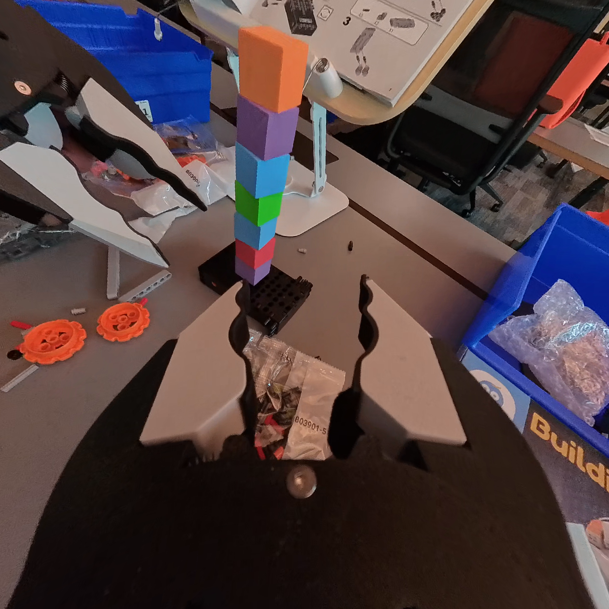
- true distance the orange cube at pixel x=272, y=66 to the black perforated box at pixel x=280, y=300: 177 millimeters
- depth of the black perforated box at pixel x=280, y=300: 260 millimeters
- greater camera distance (the instruction booklet at pixel x=363, y=32, the orange cube at pixel x=272, y=66): the instruction booklet
- nearer the camera, the spot at pixel x=561, y=147 or the spot at pixel x=431, y=370: the spot at pixel x=431, y=370
